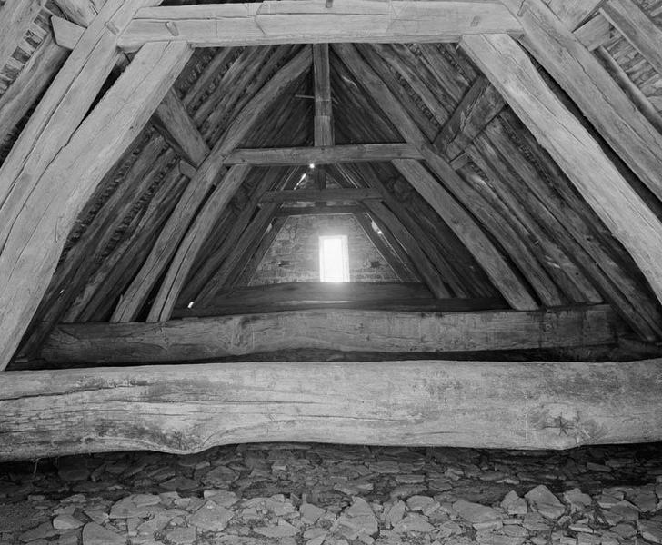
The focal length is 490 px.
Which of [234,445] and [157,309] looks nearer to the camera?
[234,445]

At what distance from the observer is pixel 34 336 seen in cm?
373

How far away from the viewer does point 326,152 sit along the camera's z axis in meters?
4.35

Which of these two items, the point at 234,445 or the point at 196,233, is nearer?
the point at 234,445

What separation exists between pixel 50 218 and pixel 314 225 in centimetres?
671

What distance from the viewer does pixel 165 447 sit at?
2.28m

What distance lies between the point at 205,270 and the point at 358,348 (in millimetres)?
2400

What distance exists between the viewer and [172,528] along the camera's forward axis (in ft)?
7.32

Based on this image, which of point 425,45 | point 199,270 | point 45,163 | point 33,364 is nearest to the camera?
point 45,163

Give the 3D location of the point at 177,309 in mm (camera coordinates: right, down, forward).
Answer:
(-1771, 426, 5684)

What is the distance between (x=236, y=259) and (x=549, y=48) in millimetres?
5104

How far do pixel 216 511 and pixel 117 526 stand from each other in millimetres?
441

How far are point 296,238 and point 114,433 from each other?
22.0ft

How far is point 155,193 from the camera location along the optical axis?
3732 millimetres

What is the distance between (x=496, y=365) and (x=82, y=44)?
240cm

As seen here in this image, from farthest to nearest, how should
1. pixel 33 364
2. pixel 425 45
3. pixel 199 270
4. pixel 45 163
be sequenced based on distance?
pixel 199 270
pixel 33 364
pixel 425 45
pixel 45 163

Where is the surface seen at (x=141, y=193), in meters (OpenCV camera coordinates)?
(-1.36, -0.57, 3.52)

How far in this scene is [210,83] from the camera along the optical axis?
11.1 feet

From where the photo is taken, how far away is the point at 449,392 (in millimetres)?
2326

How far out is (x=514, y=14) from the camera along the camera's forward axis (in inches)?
83.0

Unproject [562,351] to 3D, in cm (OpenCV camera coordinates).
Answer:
(210, 72, 447)

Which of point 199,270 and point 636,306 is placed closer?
point 636,306

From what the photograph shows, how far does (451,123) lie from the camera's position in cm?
334
